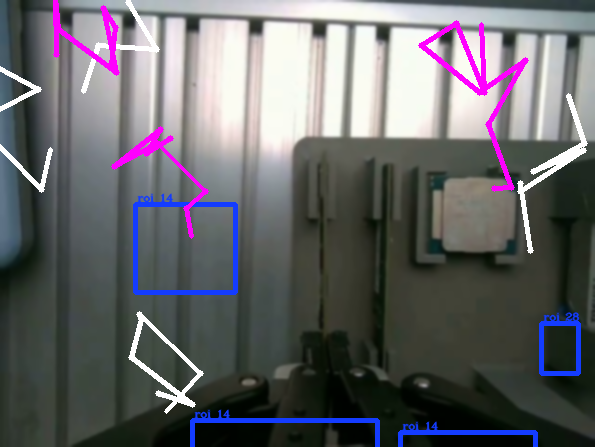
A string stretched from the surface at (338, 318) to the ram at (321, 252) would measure four centimetres.
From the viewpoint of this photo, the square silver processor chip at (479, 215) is twenty-one centimetres away.
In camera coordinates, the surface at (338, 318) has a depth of twenty-three centimetres.
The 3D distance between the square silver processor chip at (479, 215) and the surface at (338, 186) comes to eight centimetres.
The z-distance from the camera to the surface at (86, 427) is twenty-four centimetres.
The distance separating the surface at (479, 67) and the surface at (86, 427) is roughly thirty-four centimetres.
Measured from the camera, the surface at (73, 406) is twenty-four centimetres away.
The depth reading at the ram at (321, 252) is twenty-two centimetres.
